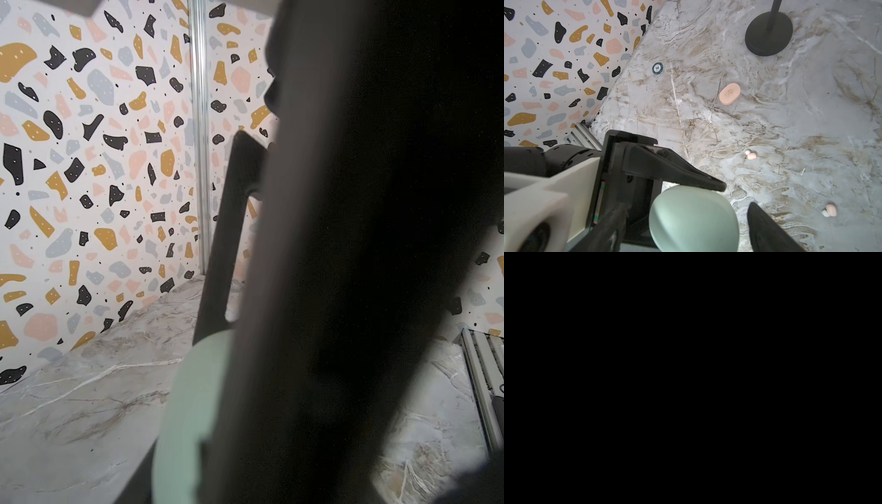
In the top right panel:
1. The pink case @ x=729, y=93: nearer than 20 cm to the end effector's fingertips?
no
